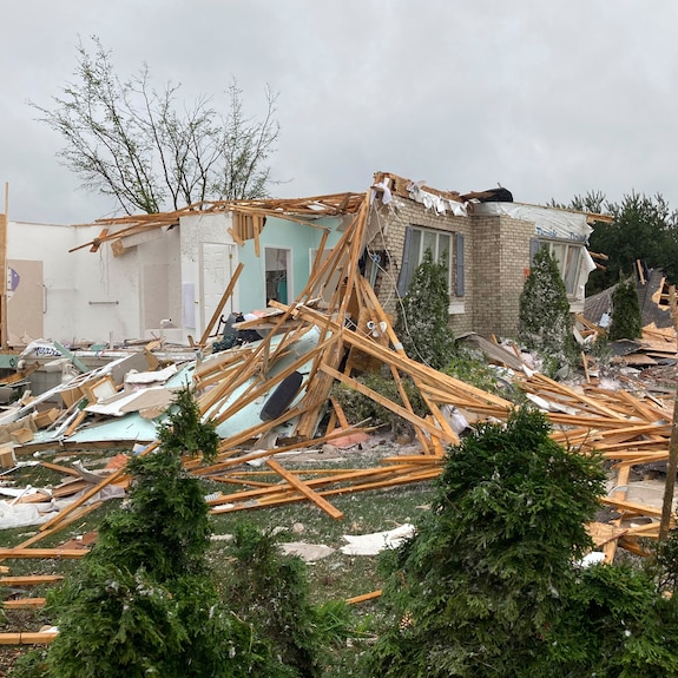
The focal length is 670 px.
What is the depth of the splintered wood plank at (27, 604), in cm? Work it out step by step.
Opposite edges: (2, 604), (45, 601)
True size ≈ 28.7 cm
Size in pixels = √((45 − 2)² + (604 − 601)²) = 43 px
Depth = focal length × true size ÷ size in pixels = 670 × 28.7 ÷ 43 = 447.2 cm
